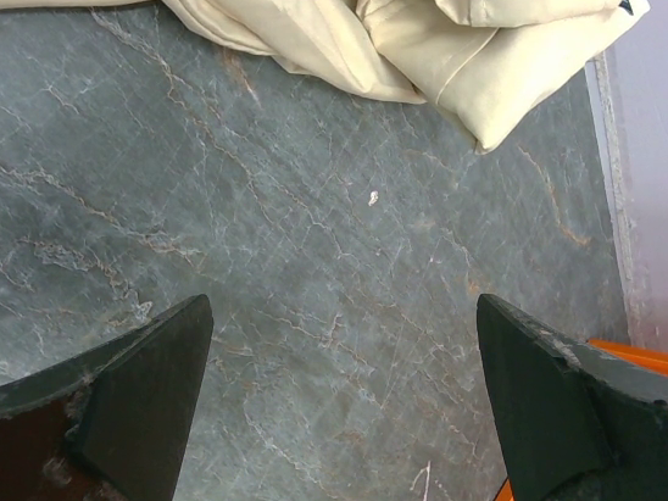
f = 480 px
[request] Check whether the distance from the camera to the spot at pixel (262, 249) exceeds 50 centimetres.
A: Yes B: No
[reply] B
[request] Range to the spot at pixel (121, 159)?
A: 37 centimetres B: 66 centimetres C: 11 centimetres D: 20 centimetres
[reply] D
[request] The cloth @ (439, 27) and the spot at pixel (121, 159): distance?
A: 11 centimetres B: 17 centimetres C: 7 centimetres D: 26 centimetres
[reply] B
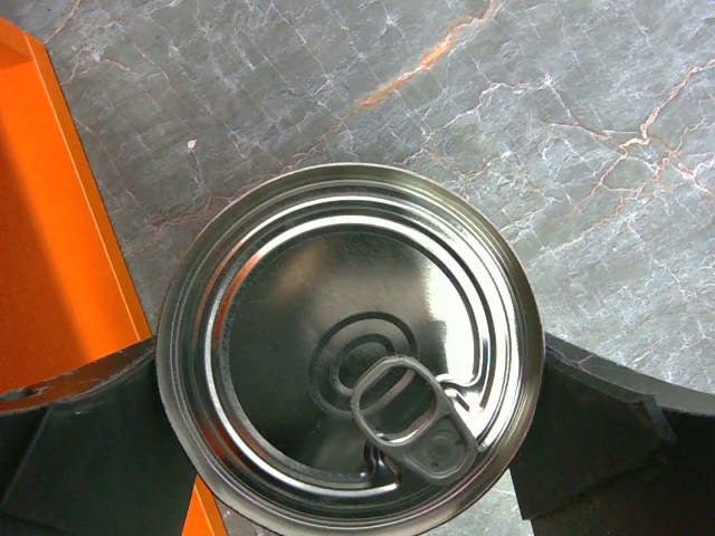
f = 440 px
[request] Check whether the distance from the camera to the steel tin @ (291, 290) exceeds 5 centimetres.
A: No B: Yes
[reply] B
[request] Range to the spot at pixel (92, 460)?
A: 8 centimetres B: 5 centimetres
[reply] A
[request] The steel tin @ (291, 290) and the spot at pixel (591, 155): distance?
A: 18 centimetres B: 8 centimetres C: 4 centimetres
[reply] A
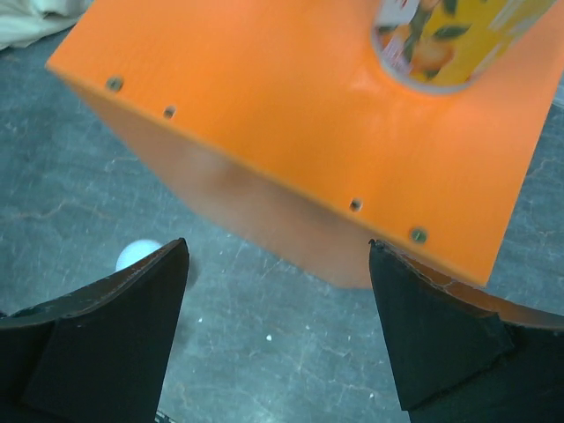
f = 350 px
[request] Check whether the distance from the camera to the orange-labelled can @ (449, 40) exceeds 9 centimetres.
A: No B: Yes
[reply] B
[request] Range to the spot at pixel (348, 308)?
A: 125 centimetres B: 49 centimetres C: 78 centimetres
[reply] B
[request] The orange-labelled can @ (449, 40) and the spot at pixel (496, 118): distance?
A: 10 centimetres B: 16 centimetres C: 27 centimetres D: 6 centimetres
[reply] D
